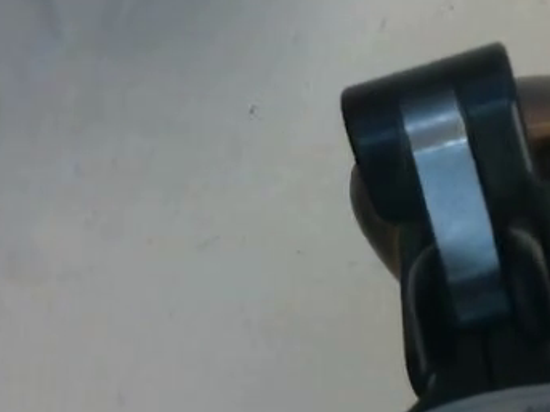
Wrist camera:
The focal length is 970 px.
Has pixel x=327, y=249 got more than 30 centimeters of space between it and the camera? yes
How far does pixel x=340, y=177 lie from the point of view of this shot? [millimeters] From the viewpoint of this photo, pixel x=340, y=177 is 484 millimeters away.
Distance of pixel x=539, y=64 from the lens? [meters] Relative to the camera, pixel x=539, y=64 sits at a depth of 0.459 meters.
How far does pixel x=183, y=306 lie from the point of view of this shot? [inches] The depth of pixel x=183, y=306 is 20.8 inches.
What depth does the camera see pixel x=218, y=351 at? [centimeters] The z-distance from the camera to pixel x=218, y=351 is 55.9 centimeters.
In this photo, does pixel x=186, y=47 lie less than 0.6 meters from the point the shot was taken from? yes
